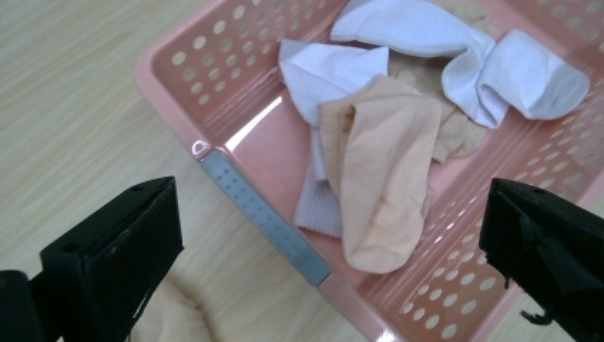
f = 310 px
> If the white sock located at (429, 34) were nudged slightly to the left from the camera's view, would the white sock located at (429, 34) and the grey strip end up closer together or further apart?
closer together
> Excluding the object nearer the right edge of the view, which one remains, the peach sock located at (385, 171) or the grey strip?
the grey strip
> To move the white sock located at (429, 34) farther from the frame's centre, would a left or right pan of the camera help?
left
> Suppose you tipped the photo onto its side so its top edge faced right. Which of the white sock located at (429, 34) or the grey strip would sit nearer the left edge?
the grey strip
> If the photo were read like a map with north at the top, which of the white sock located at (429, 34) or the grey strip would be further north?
the white sock
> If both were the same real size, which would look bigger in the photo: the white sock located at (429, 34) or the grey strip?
the grey strip
